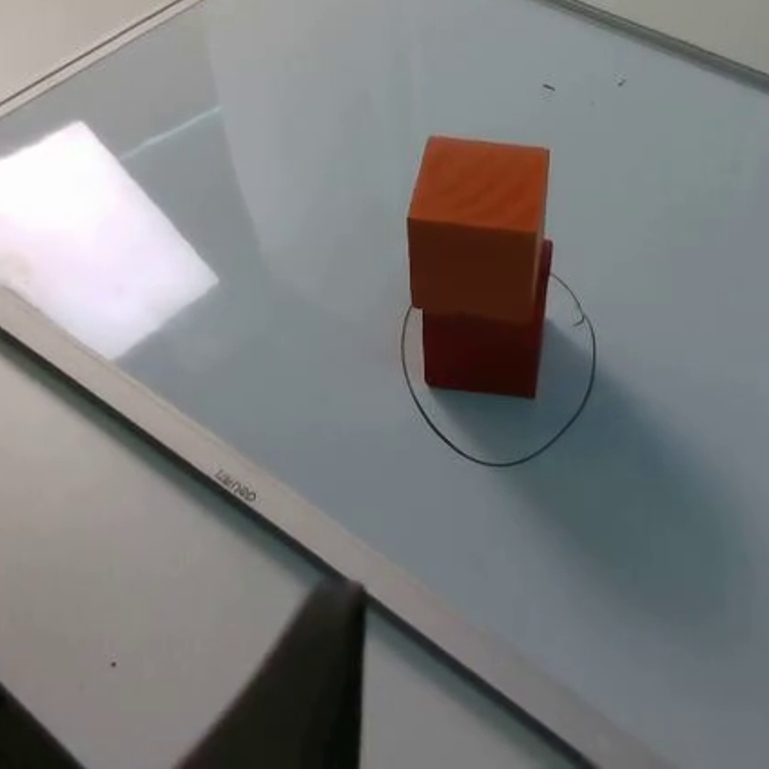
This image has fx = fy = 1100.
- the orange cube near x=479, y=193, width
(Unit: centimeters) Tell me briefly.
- About 4.9cm, judging by the image.
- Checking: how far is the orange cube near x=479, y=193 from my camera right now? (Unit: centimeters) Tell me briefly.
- Around 41.4cm.
